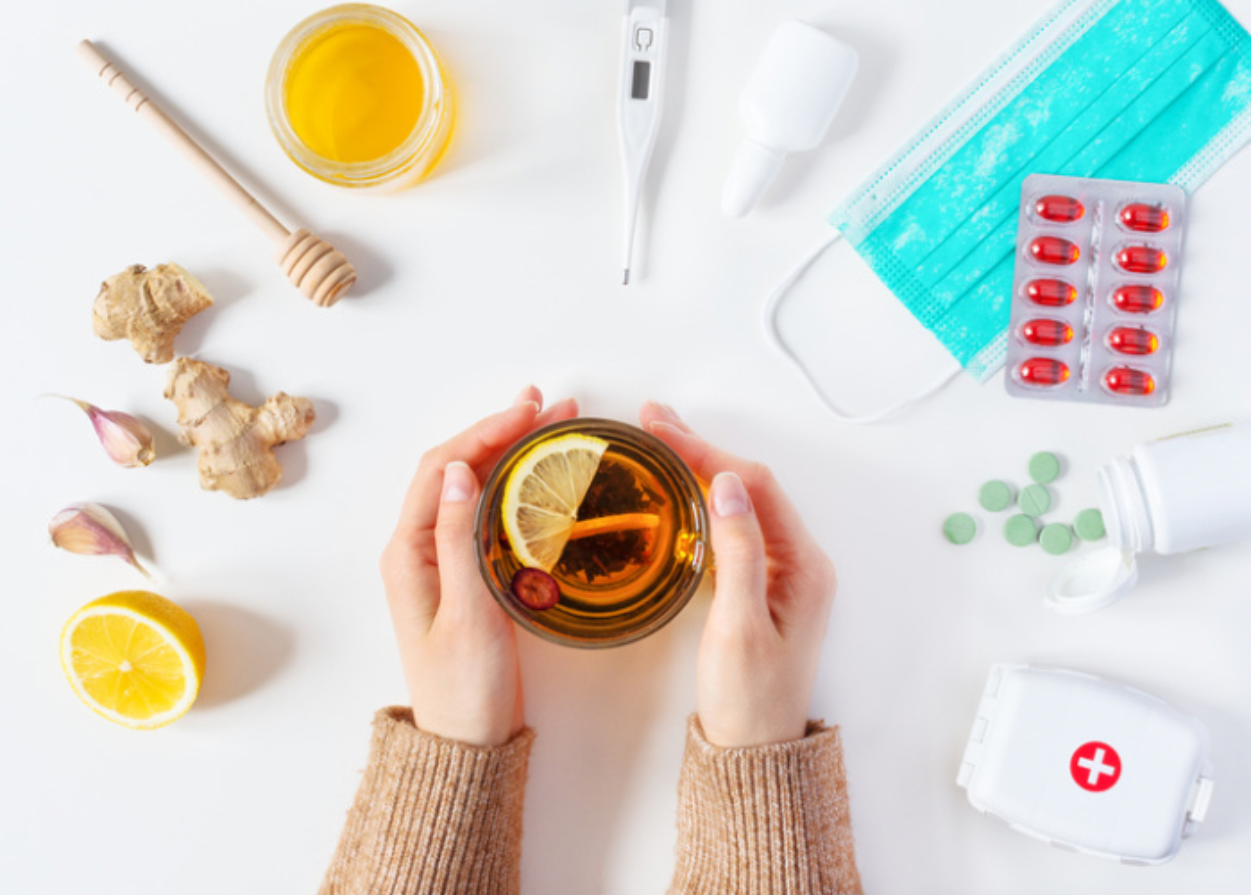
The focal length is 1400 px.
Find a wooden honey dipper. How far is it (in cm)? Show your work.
Position in the image: (294, 246)
Endpoints: (79, 45), (344, 292)
Span in the image = √((344 − 79)² + (292 − 45)²) = 362 px
True span ≈ 15.4 cm
Distance from the camera = focal length × true span / span in the image = 1400 × 15.4 / 362 = 59.6 cm
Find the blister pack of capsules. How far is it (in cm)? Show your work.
Position in the image: (1096, 290)
Endpoints: (1085, 400), (1105, 181)
Span in the image = √((1105 − 1085)² + (400 − 181)²) = 220 px
True span ≈ 9.6 cm
Distance from the camera = focal length × true span / span in the image = 1400 × 9.6 / 220 = 61.1 cm
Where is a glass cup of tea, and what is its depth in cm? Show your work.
Position in the image: (591, 532)
Endpoints: (478, 512), (707, 554)
Span in the image = √((707 − 478)² + (554 − 512)²) = 233 px
True span ≈ 8.5 cm
Distance from the camera = focal length × true span / span in the image = 1400 × 8.5 / 233 = 51.1 cm
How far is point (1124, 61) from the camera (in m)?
0.61
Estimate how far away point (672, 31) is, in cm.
61.2
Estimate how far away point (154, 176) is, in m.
0.62
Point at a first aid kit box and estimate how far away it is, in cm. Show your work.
Position in the image: (1087, 765)
Endpoints: (974, 725), (1207, 804)
Span in the image = √((1207 − 974)² + (804 − 725)²) = 246 px
True span ≈ 10.4 cm
Distance from the camera = focal length × true span / span in the image = 1400 × 10.4 / 246 = 59.2 cm
